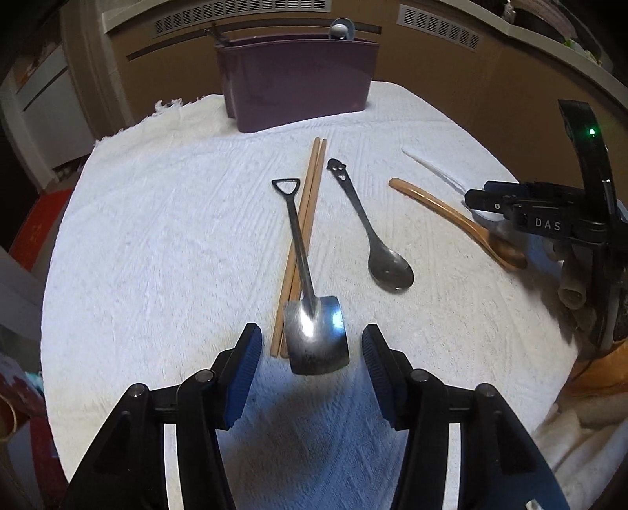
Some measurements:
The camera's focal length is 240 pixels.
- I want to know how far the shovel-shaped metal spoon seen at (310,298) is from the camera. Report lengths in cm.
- 13.6 centimetres.
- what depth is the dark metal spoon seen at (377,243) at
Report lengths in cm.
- 16.6 centimetres.
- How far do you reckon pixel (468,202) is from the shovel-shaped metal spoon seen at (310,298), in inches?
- 6.8 inches.
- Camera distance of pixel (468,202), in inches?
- 7.3 inches.
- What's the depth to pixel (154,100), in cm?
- 62.0 centimetres.
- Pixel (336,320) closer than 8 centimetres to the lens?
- No.
